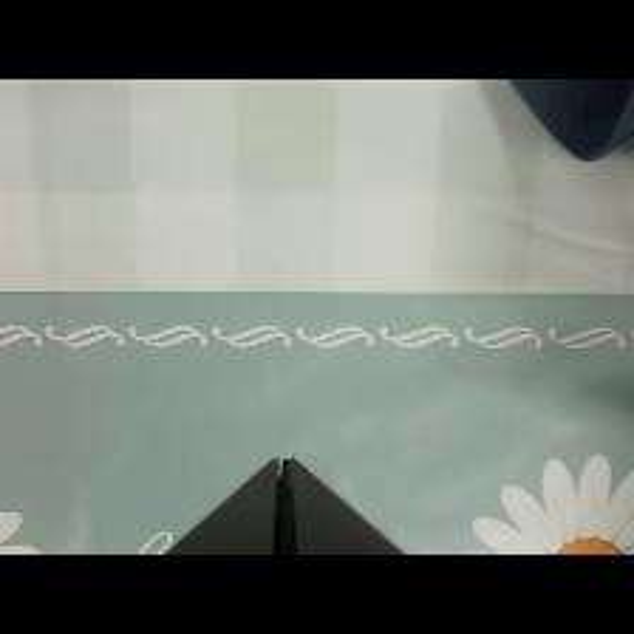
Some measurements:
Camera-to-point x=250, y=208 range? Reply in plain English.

Point x=250, y=208 appears at a camera distance of 27.0 cm.

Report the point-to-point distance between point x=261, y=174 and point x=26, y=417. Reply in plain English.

The actual distance between point x=261, y=174 and point x=26, y=417 is close to 15.2 cm.

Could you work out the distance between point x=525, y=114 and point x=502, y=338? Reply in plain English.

Taking depth into account, point x=525, y=114 and point x=502, y=338 are 9.3 cm apart.

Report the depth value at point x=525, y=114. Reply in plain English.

As far as I can tell, point x=525, y=114 is 26.3 cm from the camera.

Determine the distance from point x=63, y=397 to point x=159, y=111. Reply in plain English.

A straight line from point x=63, y=397 to point x=159, y=111 would be 13.1 cm long.

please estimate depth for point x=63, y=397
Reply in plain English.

Point x=63, y=397 sits 29.3 cm from the camera.

